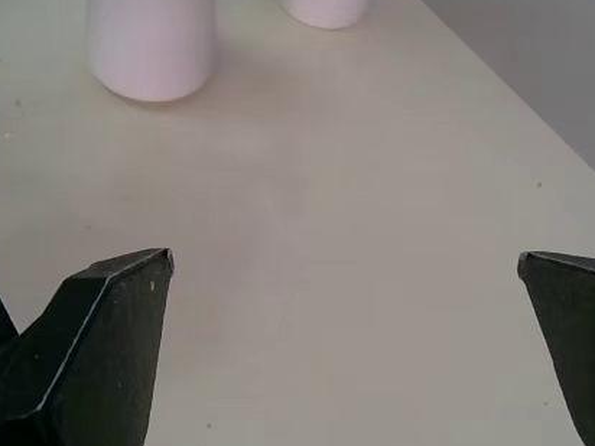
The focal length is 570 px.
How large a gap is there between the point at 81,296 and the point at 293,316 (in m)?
0.26

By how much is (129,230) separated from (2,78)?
13.6cm

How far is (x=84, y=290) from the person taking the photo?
0.07m

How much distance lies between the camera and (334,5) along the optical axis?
17.46 inches

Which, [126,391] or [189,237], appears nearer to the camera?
[126,391]

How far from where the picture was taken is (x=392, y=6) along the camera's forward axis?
0.52 m

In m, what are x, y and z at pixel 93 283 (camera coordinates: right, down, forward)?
(-0.027, 0.008, 0.077)

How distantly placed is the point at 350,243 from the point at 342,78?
15.2 centimetres

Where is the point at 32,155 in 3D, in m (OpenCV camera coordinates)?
(-0.156, -0.040, 0.336)

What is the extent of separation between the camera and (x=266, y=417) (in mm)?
289

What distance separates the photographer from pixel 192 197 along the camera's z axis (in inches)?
13.76

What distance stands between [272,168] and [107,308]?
309 mm

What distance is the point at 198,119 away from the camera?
383 mm

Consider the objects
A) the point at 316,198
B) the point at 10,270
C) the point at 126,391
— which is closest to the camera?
the point at 126,391

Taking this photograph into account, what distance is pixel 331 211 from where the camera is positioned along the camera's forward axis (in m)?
0.37

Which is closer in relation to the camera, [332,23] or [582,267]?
[582,267]

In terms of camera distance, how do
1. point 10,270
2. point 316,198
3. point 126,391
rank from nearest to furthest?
point 126,391 < point 10,270 < point 316,198

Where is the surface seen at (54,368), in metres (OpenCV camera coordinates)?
(-0.026, 0.016, 0.062)

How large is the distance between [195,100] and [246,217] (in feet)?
0.32

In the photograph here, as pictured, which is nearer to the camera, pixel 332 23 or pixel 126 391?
pixel 126 391

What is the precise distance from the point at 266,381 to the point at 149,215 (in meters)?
0.12

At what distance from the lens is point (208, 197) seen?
0.35m

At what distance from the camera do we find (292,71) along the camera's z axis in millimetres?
434
